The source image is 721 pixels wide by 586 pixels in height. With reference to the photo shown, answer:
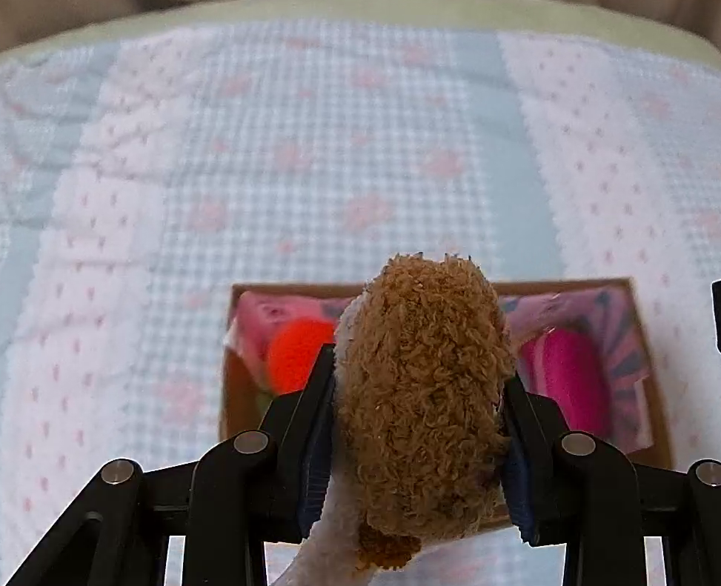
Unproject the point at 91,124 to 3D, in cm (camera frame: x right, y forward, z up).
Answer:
(-34.4, 47.0, 19.8)

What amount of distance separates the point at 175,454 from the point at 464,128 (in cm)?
41.4

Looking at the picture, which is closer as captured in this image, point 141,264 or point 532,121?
point 141,264

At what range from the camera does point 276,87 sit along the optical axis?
48.8cm

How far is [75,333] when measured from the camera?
0.344 metres

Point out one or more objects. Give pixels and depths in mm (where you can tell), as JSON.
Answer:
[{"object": "brown plush toy", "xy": [424, 405], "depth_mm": 89}, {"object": "orange-red ball", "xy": [298, 357]}, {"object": "cardboard box", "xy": [657, 383]}, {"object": "bed", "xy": [120, 235], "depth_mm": 391}]

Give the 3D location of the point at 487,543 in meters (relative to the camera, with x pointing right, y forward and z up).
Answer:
(0.082, 0.273, -0.176)

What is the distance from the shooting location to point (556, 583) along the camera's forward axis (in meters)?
0.251

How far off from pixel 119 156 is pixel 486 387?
487 millimetres

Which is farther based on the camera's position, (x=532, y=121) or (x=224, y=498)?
(x=532, y=121)

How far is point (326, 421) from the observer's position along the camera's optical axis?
0.094 meters

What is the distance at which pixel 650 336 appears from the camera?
0.338 meters

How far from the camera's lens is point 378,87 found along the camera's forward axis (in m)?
0.488

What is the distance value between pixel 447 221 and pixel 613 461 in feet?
1.131

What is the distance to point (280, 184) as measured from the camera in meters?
0.419

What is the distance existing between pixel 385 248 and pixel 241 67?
1.067 feet

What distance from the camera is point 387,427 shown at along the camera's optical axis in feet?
0.297

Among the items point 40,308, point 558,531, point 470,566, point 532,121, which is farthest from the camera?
point 532,121
